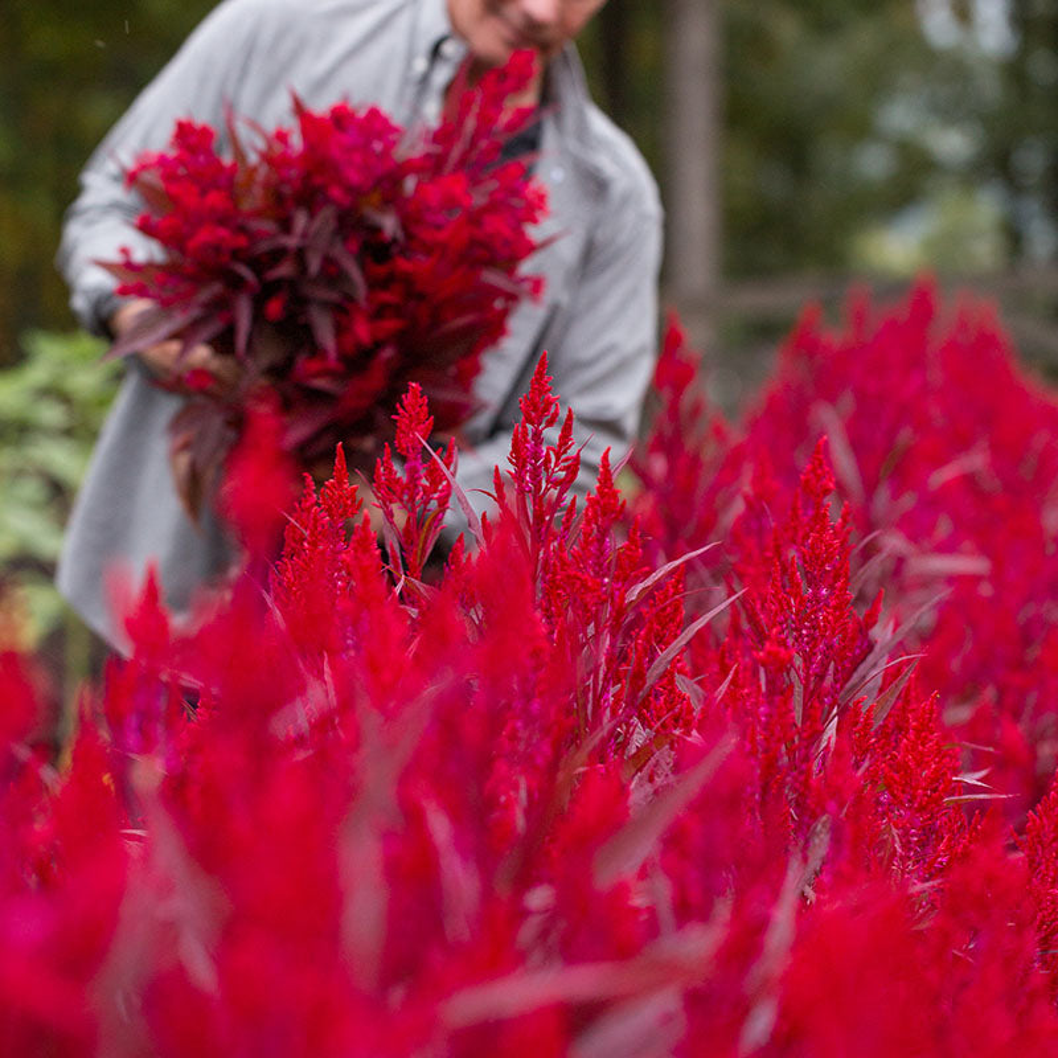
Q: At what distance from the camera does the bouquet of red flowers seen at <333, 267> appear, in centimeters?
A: 157
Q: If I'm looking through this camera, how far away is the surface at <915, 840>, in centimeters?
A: 118
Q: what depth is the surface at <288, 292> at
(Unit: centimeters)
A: 159
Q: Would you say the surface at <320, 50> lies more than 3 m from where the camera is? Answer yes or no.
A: No.
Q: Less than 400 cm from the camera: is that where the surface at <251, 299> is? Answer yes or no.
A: Yes.
